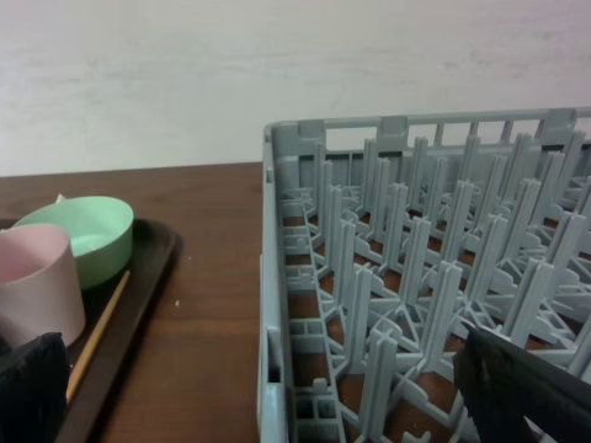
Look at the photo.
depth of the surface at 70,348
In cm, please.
29.3 centimeters

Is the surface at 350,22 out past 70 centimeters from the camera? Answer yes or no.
no

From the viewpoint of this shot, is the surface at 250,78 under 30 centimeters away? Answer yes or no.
no

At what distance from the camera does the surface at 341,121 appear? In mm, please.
461 millimeters

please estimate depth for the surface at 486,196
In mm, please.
407 millimeters

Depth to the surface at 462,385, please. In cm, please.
9.4 centimeters

